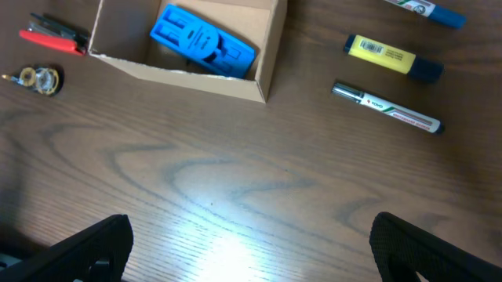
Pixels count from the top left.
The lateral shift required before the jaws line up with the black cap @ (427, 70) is 8 in to the right.
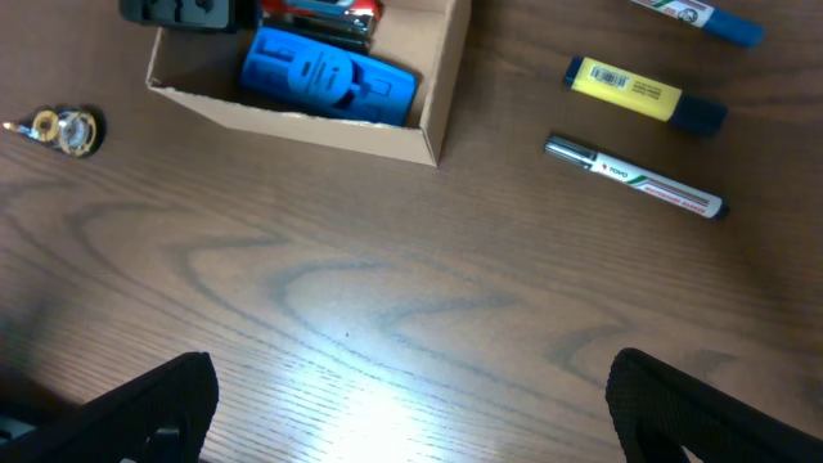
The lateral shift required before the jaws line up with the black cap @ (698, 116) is 8 in to the right.
